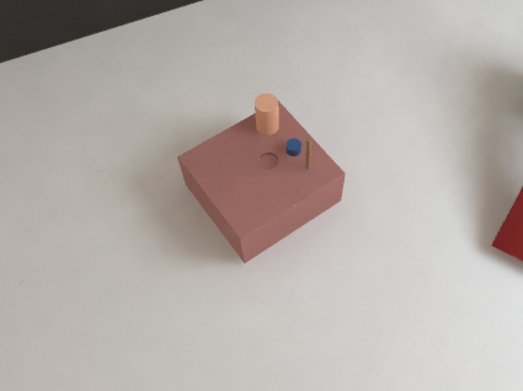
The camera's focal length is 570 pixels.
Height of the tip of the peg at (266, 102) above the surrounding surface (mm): 36
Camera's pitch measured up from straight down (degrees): 30
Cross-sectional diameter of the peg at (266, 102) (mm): 22
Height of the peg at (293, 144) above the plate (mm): 9
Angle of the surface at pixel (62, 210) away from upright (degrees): 90
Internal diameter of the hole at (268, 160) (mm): 20
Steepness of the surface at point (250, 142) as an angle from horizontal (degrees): 0
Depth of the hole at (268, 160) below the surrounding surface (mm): 4
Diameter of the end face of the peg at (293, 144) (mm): 15
